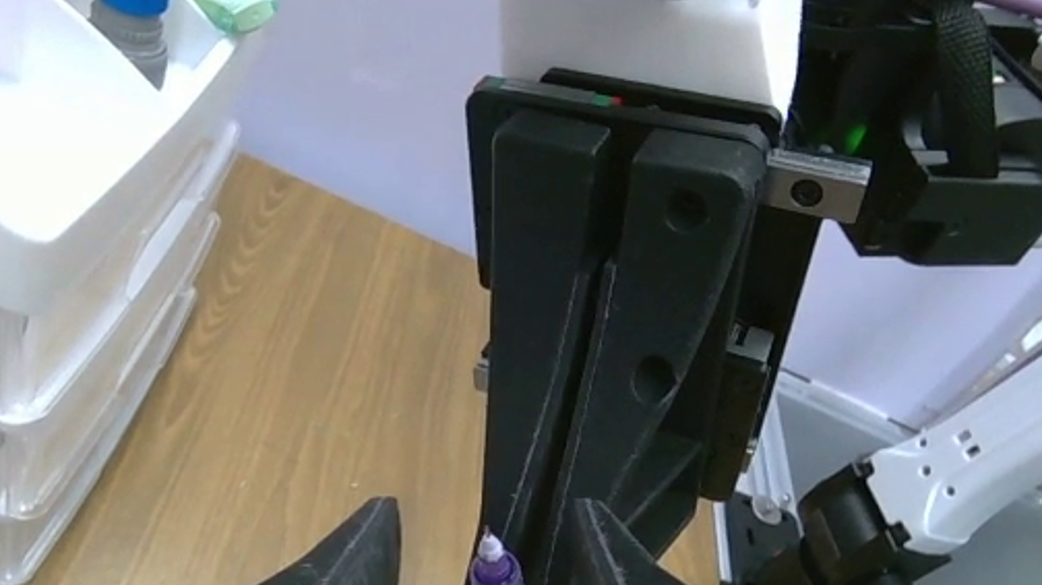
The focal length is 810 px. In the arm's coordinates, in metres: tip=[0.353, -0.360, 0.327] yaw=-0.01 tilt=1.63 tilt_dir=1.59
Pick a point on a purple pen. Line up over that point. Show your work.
Purple pen: pixel (495, 571)
Where the gripper would land: (482, 521)
Offset right in the picture ~ 0.004 m
Offset up in the picture ~ -0.008 m
Picture right, in the arm's axes = (cos(yaw), sin(yaw)) = (cos(-0.01), sin(-0.01)) = (1.000, -0.010)
Picture up, in the arm's axes = (-sin(yaw), cos(yaw)) = (0.010, 1.000)
Move = offset right * picture right + offset up * picture up = 0.004 * (1.000, -0.010) + (-0.008) * (0.010, 1.000) = (0.004, -0.008) m
Target = tip + move = (0.353, -0.360) + (0.004, -0.008) = (0.357, -0.368) m
Length of the move = sqrt(0.004**2 + (-0.008)**2) = 0.009 m
Lined up before the move (within 0.02 m)? 0.009 < 0.02, so yes
